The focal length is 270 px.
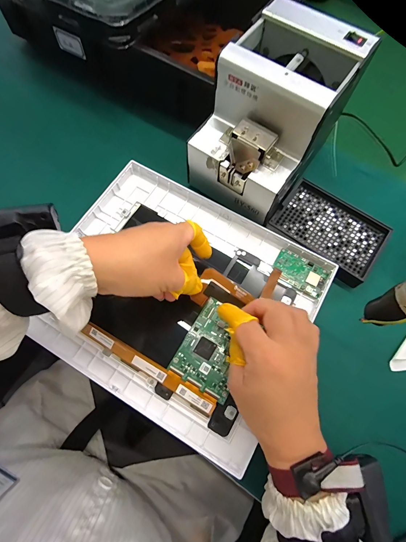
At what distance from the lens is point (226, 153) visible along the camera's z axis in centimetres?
31.8

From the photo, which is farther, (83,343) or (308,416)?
(83,343)

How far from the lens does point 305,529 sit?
0.663 ft

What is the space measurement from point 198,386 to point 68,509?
0.168 metres

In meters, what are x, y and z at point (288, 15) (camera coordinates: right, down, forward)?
(0.093, -0.277, 0.308)

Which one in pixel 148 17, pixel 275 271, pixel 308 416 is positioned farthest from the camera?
pixel 148 17

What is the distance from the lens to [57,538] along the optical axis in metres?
0.223

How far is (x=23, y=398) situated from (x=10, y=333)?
318 millimetres

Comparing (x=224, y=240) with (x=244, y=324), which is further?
(x=224, y=240)

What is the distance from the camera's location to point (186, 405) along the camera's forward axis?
0.922ft

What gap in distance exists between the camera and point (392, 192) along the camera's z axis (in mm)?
389

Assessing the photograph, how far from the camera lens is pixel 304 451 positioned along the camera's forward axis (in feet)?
0.726

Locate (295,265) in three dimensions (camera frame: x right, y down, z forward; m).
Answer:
(0.114, -0.006, 0.341)

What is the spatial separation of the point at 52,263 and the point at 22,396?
400 millimetres

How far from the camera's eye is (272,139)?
29.7 cm

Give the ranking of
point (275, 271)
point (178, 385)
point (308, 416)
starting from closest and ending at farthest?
point (308, 416) → point (178, 385) → point (275, 271)

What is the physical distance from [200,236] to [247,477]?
0.237m

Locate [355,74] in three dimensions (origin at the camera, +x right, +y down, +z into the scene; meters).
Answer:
(0.150, -0.193, 0.278)

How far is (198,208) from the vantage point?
36.8 cm

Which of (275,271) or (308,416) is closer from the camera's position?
(308,416)

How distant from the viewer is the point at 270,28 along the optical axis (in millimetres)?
314

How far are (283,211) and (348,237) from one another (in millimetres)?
91

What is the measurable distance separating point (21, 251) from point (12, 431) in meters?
0.372
